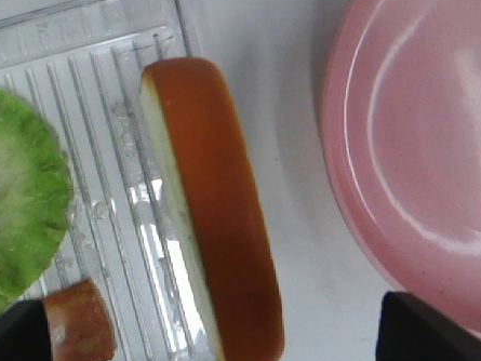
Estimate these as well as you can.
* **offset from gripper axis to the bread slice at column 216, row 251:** right by 0.002 m, then up by 0.014 m
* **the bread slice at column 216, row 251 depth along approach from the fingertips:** 0.013 m
